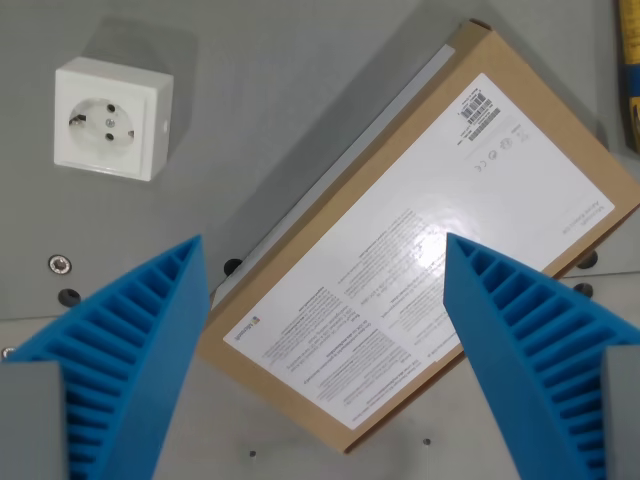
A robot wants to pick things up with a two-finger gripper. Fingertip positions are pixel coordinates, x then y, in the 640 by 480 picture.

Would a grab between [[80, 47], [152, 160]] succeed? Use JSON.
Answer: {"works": false, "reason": "finger_hits_object"}

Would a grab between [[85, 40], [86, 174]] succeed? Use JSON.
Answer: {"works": true}

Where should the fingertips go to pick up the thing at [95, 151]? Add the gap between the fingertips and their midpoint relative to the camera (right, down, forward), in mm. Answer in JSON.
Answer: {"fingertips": [[51, 104], [181, 130]], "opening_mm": 85, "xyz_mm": [-137, -86, 405]}

